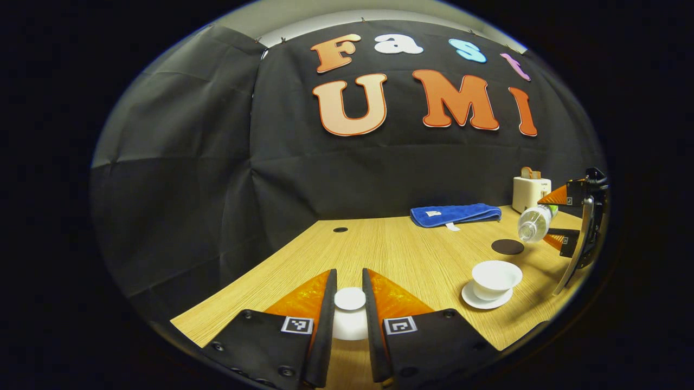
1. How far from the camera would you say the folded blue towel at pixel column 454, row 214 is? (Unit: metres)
Depth: 0.556 m.
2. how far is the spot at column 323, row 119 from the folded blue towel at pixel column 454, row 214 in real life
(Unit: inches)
approx 26.1 in
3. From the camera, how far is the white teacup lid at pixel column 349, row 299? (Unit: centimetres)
I'd say 9.9 cm.
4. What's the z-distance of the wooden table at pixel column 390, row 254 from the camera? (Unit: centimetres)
I'd estimate 40.2 cm.
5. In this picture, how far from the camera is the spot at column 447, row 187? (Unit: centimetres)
Depth: 61.0 cm.
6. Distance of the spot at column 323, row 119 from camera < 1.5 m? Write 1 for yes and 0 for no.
1
